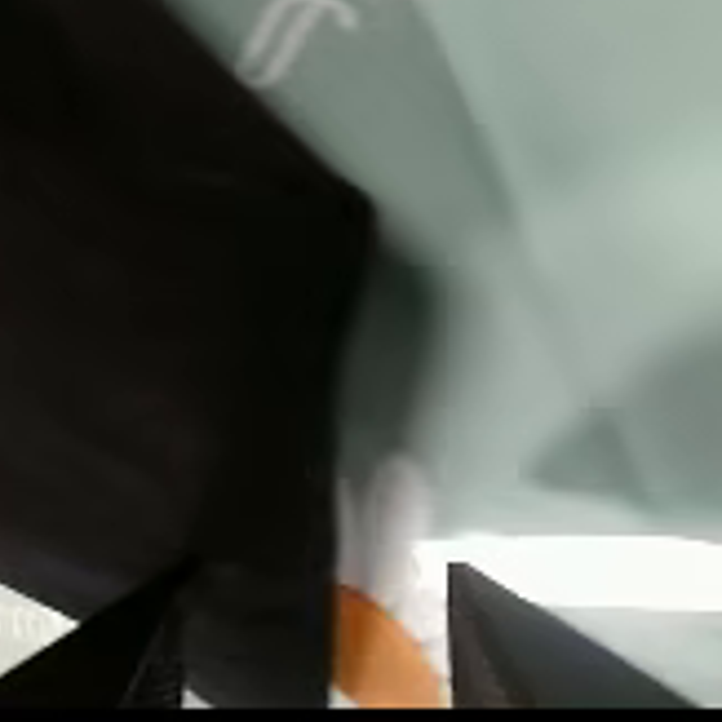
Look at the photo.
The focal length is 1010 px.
Q: Judging by depth only, is the surface at [55, 50] nearer to the viewer than the surface at [400, 493]? Reply YES or NO.
A: YES
Q: the depth at the surface at [90, 77]?
A: 16.6 centimetres
Q: How far away from the viewer does the surface at [64, 263] sit?
A: 18.2 centimetres
Q: Compare the depth of the surface at [396, 95] and the surface at [547, 604]. Which is farther?
A: the surface at [547, 604]
Q: Less than 40 centimetres from the camera: is that where the surface at [90, 42] is? Reply YES or NO.
A: YES
